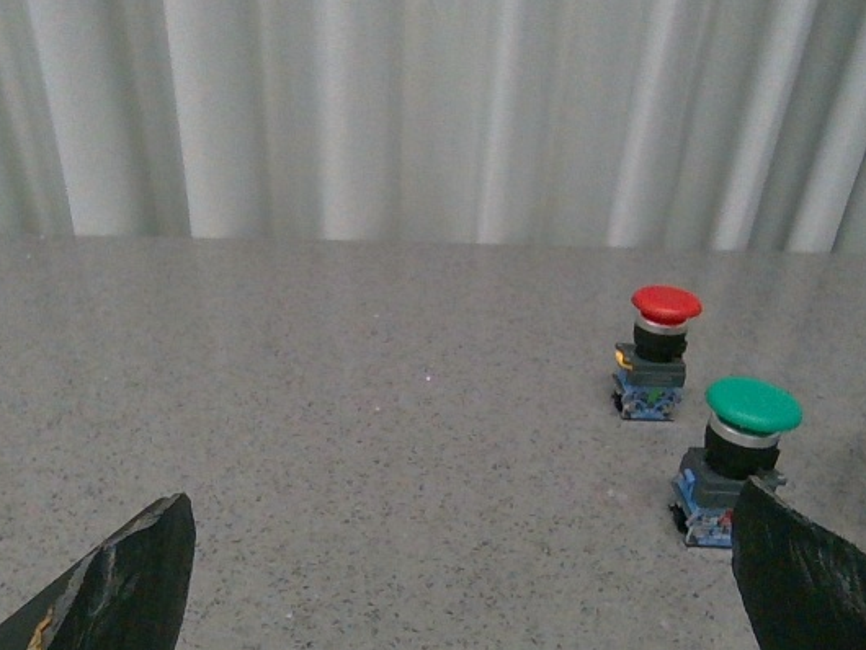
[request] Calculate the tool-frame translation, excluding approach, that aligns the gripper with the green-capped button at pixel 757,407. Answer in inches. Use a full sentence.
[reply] To center the green-capped button at pixel 757,407 on the tool axis, the gripper moves 5.9 inches to the right and 3.4 inches down.
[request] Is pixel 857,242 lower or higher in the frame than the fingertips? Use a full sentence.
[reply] Pixel 857,242 is higher in the frame.
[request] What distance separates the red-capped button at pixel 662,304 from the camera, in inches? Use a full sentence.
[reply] The depth at the red-capped button at pixel 662,304 is 14.3 inches.
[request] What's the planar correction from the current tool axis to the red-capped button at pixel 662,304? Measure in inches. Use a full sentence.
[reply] To center the red-capped button at pixel 662,304 on the tool axis, the gripper moves 5.6 inches to the right and 3.2 inches down.
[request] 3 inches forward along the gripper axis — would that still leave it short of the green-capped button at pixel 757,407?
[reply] yes
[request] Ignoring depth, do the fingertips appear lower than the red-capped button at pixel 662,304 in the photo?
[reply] Yes.
